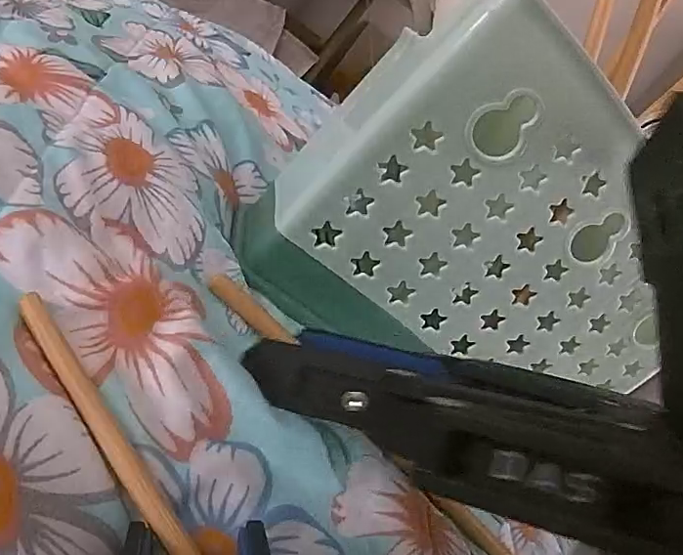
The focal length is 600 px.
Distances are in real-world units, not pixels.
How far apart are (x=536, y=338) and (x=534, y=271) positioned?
0.033 metres

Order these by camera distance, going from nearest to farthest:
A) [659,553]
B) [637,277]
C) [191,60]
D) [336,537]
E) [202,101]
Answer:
[659,553]
[336,537]
[637,277]
[202,101]
[191,60]

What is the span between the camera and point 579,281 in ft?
0.732

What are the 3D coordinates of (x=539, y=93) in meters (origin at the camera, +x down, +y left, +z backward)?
(-0.060, -0.065, -0.181)

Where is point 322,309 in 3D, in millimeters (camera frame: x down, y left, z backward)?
(11, 7, -218)

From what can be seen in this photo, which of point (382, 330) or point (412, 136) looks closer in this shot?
point (412, 136)

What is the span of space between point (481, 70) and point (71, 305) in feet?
0.446

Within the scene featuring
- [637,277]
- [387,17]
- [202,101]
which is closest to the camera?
[637,277]

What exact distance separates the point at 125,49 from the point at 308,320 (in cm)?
16.3

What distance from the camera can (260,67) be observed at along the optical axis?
37.2 centimetres

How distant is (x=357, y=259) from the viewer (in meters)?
0.214

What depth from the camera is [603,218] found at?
207mm

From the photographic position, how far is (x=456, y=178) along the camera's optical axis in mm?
198

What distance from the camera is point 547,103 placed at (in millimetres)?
182

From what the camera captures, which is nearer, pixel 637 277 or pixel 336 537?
pixel 336 537

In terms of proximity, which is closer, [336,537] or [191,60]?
[336,537]

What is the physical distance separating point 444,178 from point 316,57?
146.3 cm

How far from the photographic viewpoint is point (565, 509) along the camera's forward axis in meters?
0.100

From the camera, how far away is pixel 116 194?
16.7 centimetres

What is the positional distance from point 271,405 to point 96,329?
0.052 meters

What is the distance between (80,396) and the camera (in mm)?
112

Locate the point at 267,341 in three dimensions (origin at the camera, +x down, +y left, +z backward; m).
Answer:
(0.018, 0.021, -0.170)

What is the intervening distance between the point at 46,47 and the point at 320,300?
0.150 meters
